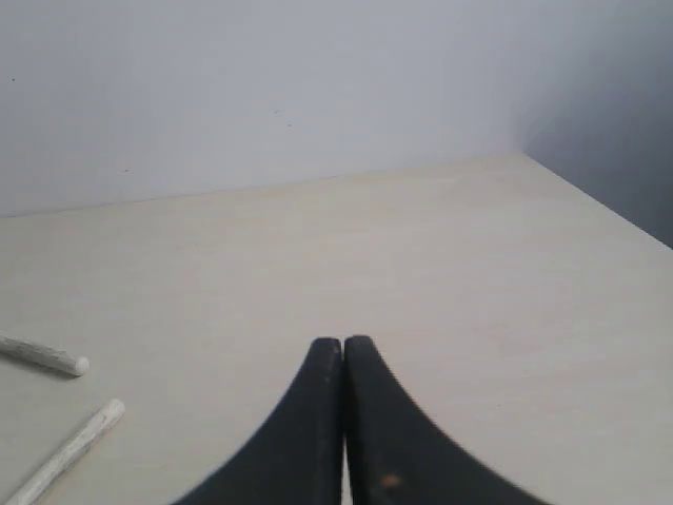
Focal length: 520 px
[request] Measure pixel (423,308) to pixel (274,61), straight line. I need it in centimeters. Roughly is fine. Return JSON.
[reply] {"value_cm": 35}
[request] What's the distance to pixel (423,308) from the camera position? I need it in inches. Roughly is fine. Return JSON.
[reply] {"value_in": 18}
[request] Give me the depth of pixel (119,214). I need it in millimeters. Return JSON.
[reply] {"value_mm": 632}
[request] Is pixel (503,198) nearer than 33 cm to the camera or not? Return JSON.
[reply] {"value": false}
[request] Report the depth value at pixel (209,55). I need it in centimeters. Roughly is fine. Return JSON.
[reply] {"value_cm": 59}
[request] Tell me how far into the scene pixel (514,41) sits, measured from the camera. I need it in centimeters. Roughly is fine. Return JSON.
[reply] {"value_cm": 64}
